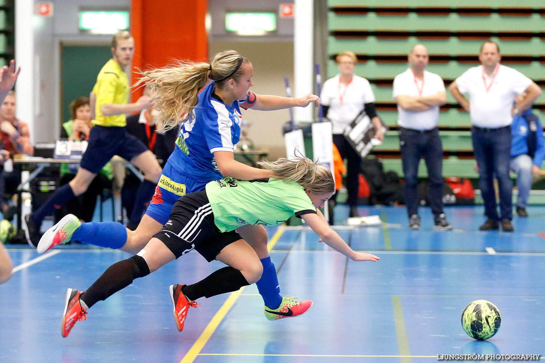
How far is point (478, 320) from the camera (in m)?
6.660
